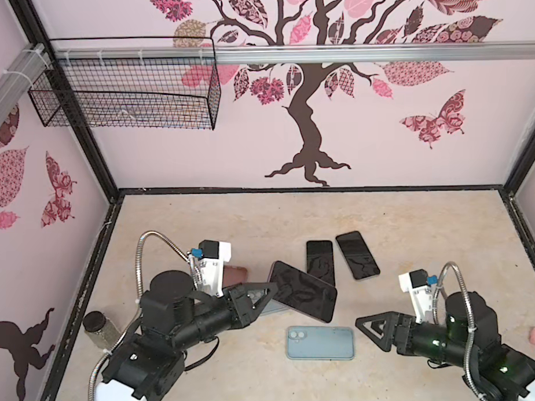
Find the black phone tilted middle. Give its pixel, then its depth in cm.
(355, 251), 108.3 cm
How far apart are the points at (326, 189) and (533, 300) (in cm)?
61.3
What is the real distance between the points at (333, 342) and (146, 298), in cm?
50.8
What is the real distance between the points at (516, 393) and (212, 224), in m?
0.830
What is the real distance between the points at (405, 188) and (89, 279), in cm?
92.2
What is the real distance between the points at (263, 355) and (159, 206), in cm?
55.0
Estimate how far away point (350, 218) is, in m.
1.169
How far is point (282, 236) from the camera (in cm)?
113.3
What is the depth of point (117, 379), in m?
0.520
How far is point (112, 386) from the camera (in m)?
0.518
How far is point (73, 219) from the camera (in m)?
1.066
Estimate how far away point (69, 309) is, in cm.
104.2
